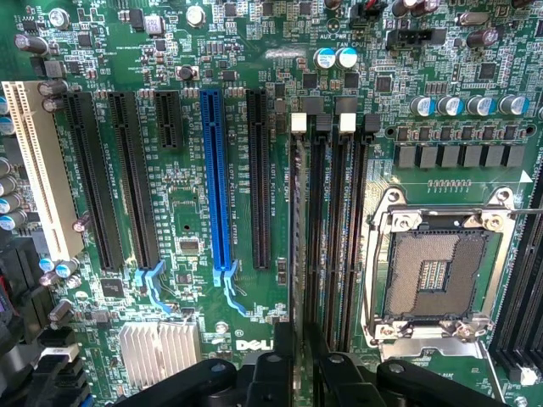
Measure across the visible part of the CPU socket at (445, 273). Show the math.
Real size ~ 7.7 cm
Edges: (365, 273), (501, 273)
Size in the image = 501 - 365 = 136 px
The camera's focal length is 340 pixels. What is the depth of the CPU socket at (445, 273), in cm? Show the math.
Distance from the camera = focal length * real size / size in the image = 340 * 7.7 / 136 = 19.2 cm
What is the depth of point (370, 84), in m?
0.151
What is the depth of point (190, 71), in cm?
14.7
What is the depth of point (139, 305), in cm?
19.6
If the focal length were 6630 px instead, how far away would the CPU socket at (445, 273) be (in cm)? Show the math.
Distance from the camera = focal length * real size / size in the image = 6630 * 7.7 / 136 = 375.4 cm
